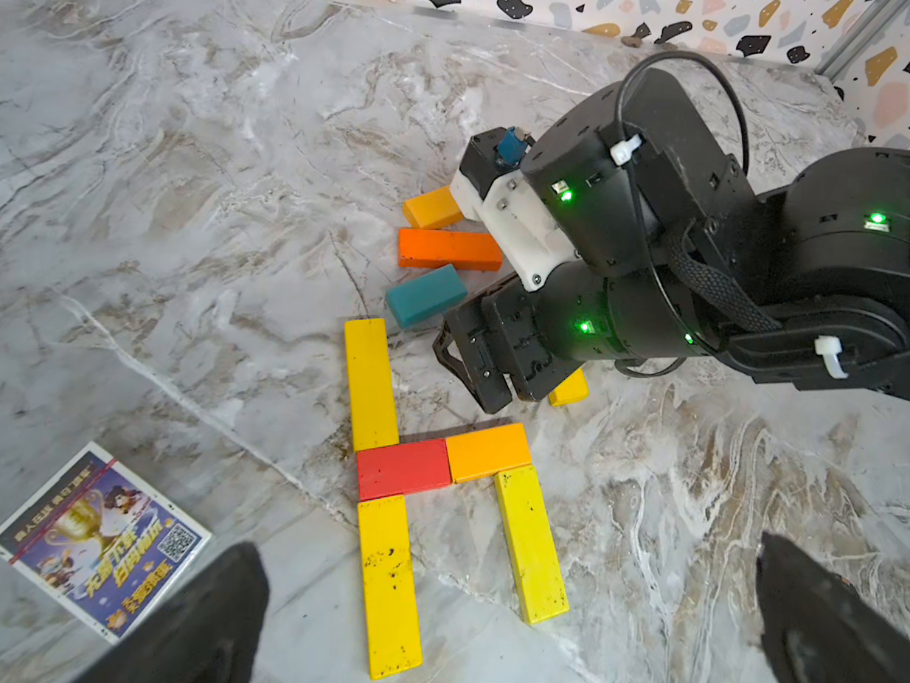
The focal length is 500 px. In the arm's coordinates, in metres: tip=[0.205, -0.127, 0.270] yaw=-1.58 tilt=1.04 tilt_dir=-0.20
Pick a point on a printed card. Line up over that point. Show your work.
Printed card: at (97, 539)
Going straight down, the gripper lands at: (381, 592)
Error right in the picture ≈ -0.154 m
Error up in the picture ≈ 0.024 m
Picture right, in the arm's axes = (cos(yaw), sin(yaw)) = (cos(-1.58), sin(-1.58)) = (-0.009, -1.000)
Picture up, in the arm's axes = (-sin(yaw), cos(yaw)) = (1.000, -0.009)
Move = error right · picture right + error up · picture up = -0.154 · (-0.009, -1.000) + 0.024 · (1.000, -0.009) = (0.025, 0.154) m
Goal = tip + move = (0.205, -0.127) + (0.025, 0.154) = (0.230, 0.027) m
Distance to move = √(0.025² + 0.154²) = 0.156 m
Lined up before moving (within 0.02 m)? 0.156 ≥ 0.02, so no
